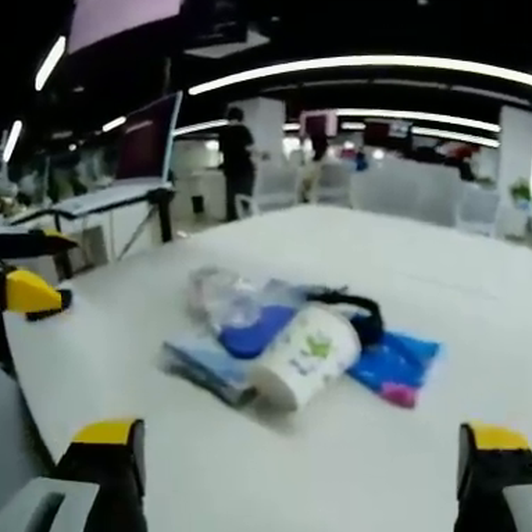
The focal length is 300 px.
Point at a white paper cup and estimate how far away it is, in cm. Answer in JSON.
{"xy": [313, 352], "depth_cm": 22.8}
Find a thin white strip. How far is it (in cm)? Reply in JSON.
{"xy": [374, 60], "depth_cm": 293.9}
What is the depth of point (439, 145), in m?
4.791
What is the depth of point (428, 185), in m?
1.184
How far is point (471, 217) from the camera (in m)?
1.529
